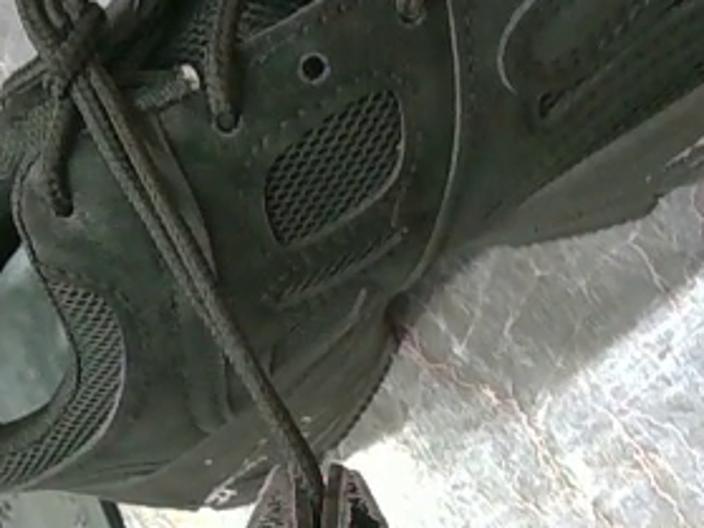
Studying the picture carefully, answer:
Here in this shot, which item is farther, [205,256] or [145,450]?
[145,450]

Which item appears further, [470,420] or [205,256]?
[470,420]

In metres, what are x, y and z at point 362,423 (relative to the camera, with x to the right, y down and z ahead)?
(0.003, 0.042, 0.259)

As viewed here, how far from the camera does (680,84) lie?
6.42 inches

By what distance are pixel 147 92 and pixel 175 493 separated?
104 millimetres

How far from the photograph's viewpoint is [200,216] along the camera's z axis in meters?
0.164

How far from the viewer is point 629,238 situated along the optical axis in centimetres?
20.9

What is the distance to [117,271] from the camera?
17.2 centimetres

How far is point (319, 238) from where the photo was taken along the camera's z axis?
0.555 ft

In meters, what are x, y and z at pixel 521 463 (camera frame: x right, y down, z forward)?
(0.039, 0.046, 0.226)

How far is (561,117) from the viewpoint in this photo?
0.533 ft

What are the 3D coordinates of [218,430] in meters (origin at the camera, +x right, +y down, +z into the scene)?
(-0.028, 0.035, 0.202)

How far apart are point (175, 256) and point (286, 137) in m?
0.026

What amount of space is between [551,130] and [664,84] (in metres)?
0.019

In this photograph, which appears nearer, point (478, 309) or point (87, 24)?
point (87, 24)

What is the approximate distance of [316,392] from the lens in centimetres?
22.1

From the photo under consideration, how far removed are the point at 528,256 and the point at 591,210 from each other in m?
0.032

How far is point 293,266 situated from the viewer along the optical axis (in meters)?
0.172

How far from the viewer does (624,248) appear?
21.0 centimetres

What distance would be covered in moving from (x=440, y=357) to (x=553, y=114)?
0.093 m

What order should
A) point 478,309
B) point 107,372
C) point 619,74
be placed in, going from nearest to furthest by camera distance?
point 619,74, point 107,372, point 478,309

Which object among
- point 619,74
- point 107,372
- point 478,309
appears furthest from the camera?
point 478,309

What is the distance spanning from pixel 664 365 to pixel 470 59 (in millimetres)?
85
